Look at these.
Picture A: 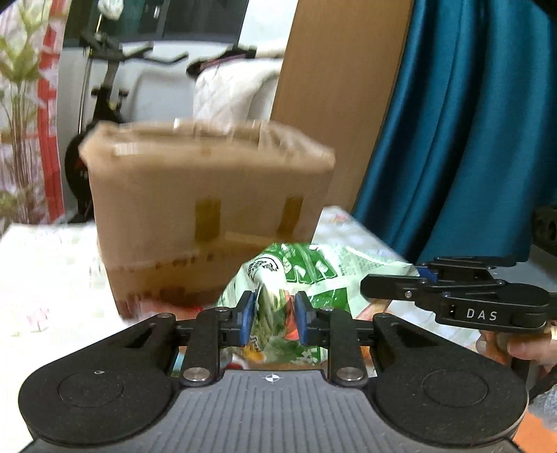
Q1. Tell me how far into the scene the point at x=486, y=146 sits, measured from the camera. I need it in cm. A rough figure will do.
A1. 44 centimeters

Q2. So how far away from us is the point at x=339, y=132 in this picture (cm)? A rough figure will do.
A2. 69 centimeters

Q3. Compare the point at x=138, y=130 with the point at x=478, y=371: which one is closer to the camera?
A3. The point at x=478, y=371

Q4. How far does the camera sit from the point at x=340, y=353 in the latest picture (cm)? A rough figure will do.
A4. 7 centimeters

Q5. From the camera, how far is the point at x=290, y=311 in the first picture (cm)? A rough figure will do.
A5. 12 centimeters

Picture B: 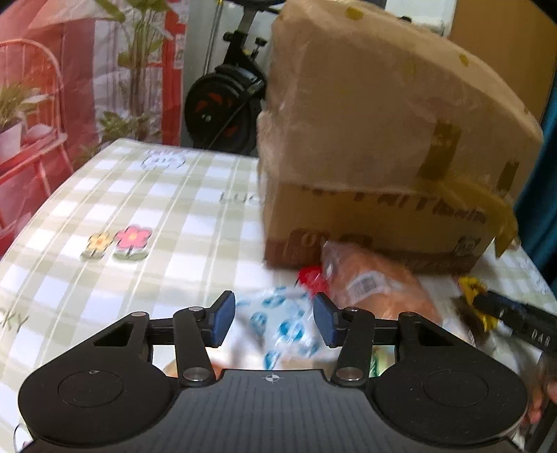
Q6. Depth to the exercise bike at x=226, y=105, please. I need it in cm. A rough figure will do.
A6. 110 centimeters

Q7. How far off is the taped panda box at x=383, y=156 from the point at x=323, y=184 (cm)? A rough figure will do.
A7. 5 centimeters

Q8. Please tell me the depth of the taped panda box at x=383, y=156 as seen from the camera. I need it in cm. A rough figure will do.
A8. 17 centimeters

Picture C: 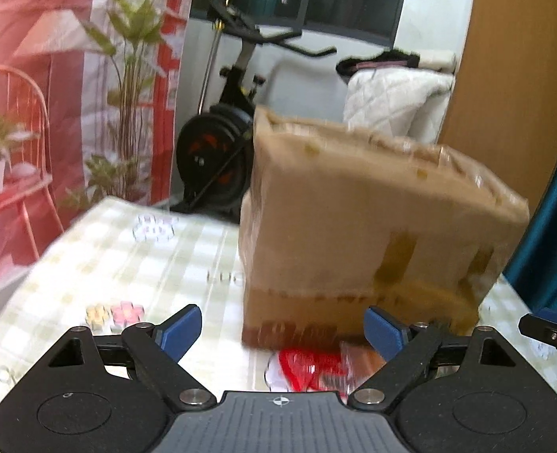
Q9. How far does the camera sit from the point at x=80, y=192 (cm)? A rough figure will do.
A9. 78 centimeters

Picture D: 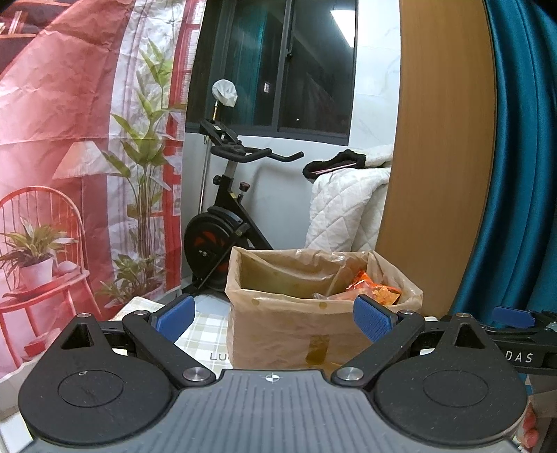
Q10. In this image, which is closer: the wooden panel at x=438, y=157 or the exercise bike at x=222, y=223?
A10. The wooden panel

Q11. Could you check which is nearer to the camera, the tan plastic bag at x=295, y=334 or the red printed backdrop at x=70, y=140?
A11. The tan plastic bag

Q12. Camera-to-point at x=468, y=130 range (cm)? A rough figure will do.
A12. 56 centimeters

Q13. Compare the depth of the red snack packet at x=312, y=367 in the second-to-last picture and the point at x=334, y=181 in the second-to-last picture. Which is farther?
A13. The red snack packet at x=312, y=367 in the second-to-last picture

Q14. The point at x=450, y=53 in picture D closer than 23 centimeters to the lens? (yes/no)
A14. No

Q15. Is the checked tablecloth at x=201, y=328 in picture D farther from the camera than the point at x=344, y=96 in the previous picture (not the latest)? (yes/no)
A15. No

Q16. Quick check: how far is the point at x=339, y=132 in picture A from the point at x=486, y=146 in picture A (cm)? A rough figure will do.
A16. 41 centimeters

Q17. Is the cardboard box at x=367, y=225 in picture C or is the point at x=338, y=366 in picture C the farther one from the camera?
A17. The point at x=338, y=366 in picture C

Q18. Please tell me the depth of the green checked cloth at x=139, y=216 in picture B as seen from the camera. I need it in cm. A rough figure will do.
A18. 27 centimeters

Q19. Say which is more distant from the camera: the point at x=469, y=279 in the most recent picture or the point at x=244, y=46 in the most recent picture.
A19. The point at x=244, y=46 in the most recent picture

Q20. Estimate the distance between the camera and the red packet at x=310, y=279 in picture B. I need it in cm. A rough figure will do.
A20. 23 centimeters

